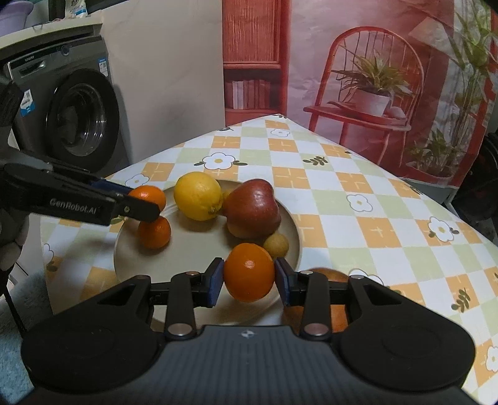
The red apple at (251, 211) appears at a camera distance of 8.6 inches.
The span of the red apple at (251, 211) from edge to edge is 2.0 inches.
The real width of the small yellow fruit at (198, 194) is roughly 2.1 inches.
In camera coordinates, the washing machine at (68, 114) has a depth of 29.7 inches.
